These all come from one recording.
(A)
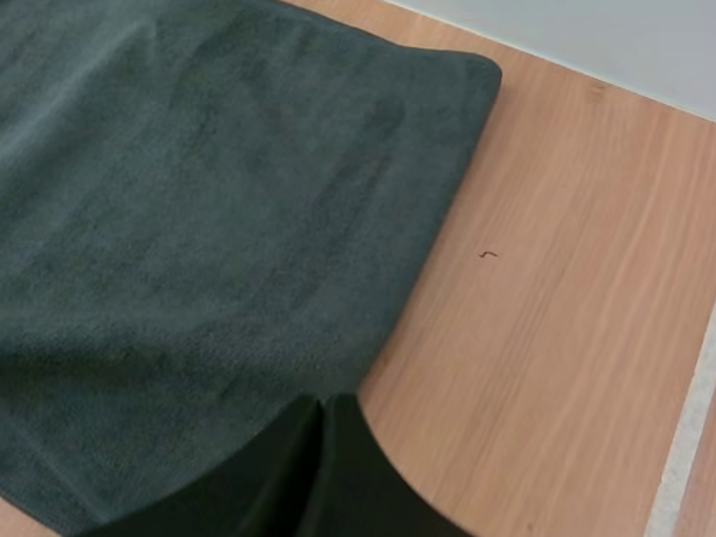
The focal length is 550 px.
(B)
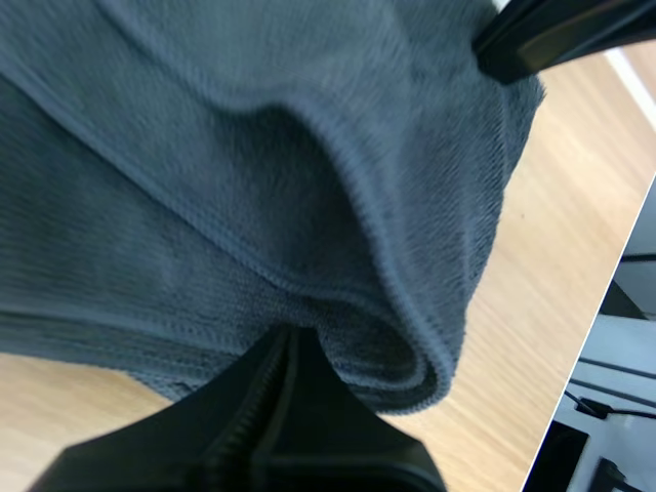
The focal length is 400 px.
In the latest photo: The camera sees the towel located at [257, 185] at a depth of 0.128m.
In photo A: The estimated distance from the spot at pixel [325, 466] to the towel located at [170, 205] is 0.302m.
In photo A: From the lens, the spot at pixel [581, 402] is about 0.300m away.
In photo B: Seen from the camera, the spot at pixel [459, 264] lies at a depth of 0.137m.
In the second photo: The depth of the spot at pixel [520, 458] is 0.187m.
